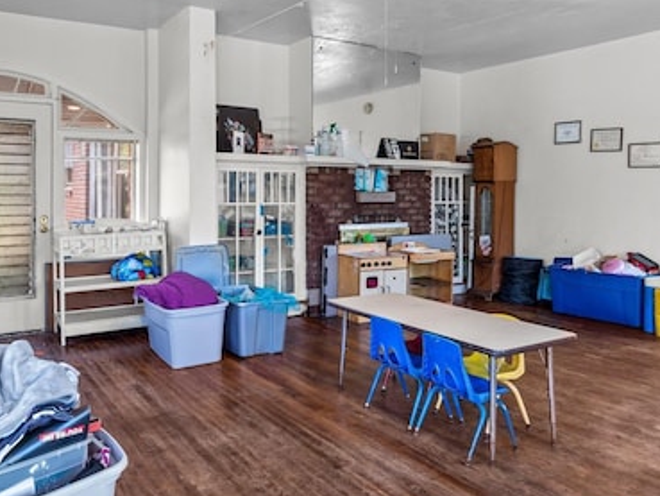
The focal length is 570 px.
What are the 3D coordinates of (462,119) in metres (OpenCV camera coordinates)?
(1.93, -1.95, 9.11)

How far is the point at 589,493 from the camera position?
10.0ft

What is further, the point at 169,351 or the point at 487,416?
the point at 169,351

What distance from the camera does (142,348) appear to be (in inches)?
209

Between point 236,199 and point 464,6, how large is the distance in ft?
9.97

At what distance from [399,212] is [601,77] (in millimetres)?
2822

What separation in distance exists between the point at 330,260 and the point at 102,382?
333 centimetres

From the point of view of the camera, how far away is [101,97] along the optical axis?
585 centimetres

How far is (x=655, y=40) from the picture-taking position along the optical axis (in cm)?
706

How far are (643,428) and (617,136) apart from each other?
177 inches

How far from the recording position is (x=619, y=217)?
24.6 feet

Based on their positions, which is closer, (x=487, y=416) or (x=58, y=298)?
(x=487, y=416)

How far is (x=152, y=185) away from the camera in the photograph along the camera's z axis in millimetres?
6196

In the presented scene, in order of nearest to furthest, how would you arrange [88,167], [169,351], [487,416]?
[487,416]
[169,351]
[88,167]

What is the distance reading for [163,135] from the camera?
607 centimetres

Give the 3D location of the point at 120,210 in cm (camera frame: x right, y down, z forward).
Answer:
(-234, -42, 614)

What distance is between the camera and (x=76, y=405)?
195 cm

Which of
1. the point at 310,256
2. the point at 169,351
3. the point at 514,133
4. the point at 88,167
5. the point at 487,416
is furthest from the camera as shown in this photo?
the point at 514,133

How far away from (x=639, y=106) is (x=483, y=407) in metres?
5.33

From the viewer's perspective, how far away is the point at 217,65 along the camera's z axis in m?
6.58

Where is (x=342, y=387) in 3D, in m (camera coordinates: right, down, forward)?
(0.07, 1.06, 4.44)

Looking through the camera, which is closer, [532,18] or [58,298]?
[58,298]

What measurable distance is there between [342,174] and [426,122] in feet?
7.24
